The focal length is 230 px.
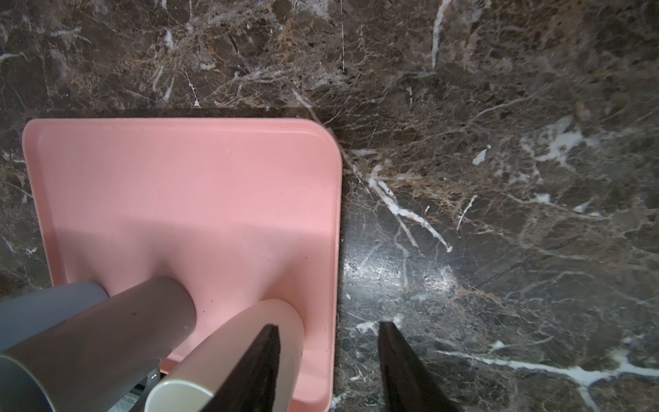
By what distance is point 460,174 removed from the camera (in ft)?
0.56

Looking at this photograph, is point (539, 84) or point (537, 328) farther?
point (537, 328)

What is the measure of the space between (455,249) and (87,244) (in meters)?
0.41

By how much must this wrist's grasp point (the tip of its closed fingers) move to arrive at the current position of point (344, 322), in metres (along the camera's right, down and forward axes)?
(0.015, 0.052, 0.121)

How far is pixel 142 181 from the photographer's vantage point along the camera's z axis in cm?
24.6

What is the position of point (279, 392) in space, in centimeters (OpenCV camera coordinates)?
(-3.3, 11.5, 15.1)

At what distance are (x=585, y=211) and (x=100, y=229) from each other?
462 mm

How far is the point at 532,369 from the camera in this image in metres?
0.18

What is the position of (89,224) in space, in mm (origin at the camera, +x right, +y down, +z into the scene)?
(-291, 22, 280)

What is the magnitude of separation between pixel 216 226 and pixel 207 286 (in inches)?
2.63

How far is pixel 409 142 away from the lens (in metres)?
0.17

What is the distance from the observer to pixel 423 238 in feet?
0.60

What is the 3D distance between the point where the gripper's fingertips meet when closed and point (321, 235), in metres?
0.11

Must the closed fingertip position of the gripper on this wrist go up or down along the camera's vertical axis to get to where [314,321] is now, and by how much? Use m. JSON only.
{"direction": "down", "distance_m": 0.053}

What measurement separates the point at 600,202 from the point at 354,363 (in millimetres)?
221

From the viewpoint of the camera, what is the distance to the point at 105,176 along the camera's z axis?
0.26 meters

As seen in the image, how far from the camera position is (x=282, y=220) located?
210mm

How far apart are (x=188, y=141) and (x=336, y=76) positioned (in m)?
0.15

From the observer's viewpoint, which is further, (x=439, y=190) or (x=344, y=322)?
(x=344, y=322)

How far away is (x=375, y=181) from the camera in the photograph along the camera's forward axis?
186 mm

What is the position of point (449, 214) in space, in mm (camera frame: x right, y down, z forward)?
(91, 7, 176)

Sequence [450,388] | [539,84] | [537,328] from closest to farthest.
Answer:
[539,84] → [537,328] → [450,388]

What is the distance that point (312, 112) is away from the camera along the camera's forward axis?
0.624 ft

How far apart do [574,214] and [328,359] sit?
0.22 meters

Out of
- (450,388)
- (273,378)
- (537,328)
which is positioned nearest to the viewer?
(273,378)

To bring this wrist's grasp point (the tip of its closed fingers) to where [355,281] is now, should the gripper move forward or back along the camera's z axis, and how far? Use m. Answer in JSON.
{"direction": "forward", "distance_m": 0.111}
